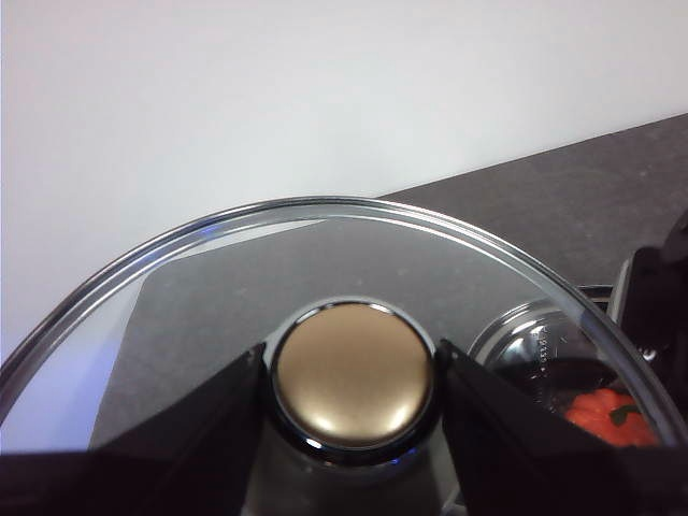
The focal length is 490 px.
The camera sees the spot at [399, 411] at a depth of 4 inches.
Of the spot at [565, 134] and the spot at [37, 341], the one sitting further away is the spot at [565, 134].
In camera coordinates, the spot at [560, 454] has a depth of 3 inches.
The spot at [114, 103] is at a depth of 28 inches.
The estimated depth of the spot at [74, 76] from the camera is 27 inches.
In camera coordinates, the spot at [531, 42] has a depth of 29 inches.
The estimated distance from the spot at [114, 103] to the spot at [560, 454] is 31 inches.
